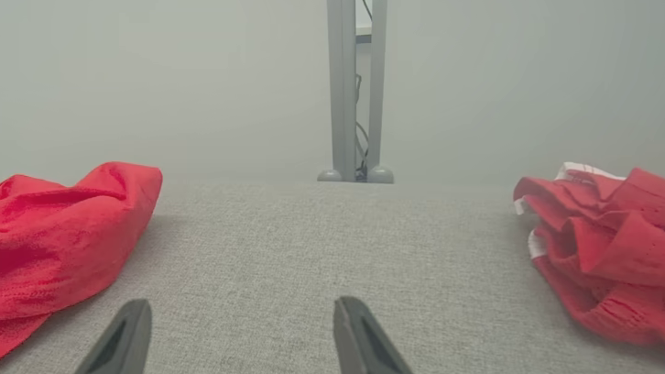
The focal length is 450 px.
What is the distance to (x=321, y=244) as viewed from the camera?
0.992ft

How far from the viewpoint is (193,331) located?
22.3cm

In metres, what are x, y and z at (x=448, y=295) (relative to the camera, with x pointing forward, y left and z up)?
(0.251, -0.061, -0.058)

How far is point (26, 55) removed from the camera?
0.718 m

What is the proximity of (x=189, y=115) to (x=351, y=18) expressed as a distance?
277mm

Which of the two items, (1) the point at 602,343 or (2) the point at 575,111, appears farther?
(2) the point at 575,111

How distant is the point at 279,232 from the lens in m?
0.319

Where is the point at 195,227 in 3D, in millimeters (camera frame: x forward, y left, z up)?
(326, 101, -29)

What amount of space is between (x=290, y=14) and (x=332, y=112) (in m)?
0.141

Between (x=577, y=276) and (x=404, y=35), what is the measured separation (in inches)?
19.04

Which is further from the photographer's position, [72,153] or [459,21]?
[72,153]

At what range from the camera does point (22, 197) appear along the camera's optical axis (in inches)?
10.30

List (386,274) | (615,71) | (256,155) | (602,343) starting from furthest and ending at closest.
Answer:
(256,155)
(615,71)
(386,274)
(602,343)

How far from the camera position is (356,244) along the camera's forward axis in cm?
30.2

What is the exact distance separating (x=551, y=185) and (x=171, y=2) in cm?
57.3

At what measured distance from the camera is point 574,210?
0.786 ft

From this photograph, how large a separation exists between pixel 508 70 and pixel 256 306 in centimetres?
52.3

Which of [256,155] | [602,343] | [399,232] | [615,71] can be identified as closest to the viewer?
[602,343]

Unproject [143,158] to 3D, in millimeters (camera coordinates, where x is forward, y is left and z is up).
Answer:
(770, 328, 55)

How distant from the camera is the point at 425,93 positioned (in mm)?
680

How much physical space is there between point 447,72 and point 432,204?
34.8 centimetres

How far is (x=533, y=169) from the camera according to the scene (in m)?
0.701

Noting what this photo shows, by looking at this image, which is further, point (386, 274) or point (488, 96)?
point (488, 96)
